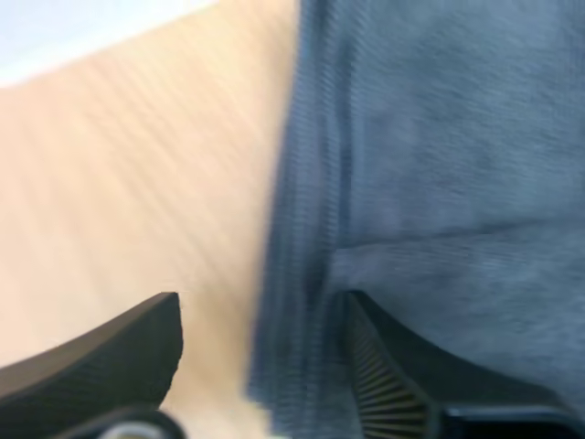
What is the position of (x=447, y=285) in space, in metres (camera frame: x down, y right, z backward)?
(0.023, 0.050, -0.119)

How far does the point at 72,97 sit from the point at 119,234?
6.4 cm

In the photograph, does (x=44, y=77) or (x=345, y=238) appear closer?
(x=345, y=238)

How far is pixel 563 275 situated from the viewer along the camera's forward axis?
0.414 ft

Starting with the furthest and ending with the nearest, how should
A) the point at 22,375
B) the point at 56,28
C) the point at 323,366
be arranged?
1. the point at 56,28
2. the point at 323,366
3. the point at 22,375

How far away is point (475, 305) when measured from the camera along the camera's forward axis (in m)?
0.12

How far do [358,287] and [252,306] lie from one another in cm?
4.5

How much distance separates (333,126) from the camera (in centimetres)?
12.8

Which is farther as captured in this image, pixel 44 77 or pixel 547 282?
pixel 44 77

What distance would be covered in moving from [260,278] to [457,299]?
7.2cm

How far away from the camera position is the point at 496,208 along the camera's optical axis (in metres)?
0.13

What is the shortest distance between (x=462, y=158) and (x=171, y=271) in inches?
4.81

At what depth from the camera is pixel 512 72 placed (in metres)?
0.14

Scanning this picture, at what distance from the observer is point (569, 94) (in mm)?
147

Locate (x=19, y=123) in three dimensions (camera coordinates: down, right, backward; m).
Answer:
(-0.039, -0.116, -0.146)

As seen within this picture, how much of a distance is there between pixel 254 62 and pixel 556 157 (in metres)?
0.13

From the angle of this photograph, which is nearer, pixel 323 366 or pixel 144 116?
pixel 323 366

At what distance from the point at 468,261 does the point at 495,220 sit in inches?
0.81

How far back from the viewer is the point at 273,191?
14.9 cm

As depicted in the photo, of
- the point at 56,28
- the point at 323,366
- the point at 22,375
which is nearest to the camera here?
the point at 22,375

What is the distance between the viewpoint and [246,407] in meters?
0.13

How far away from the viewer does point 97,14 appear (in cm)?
14.2

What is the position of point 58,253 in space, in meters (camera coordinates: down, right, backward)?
(0.014, -0.093, -0.137)
